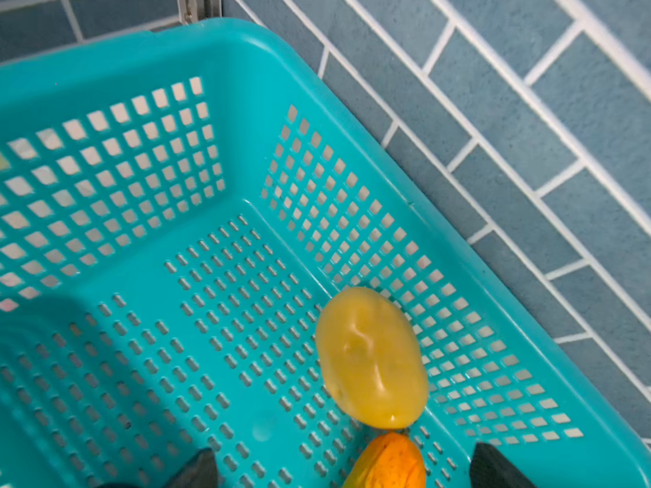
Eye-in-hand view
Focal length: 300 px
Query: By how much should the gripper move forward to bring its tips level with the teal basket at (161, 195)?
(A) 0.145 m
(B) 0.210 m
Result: (A)
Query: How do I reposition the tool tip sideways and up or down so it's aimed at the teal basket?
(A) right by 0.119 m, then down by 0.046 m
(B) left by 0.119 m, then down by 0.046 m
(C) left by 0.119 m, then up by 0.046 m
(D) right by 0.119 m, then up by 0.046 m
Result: (C)
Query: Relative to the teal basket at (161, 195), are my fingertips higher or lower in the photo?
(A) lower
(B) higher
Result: (A)
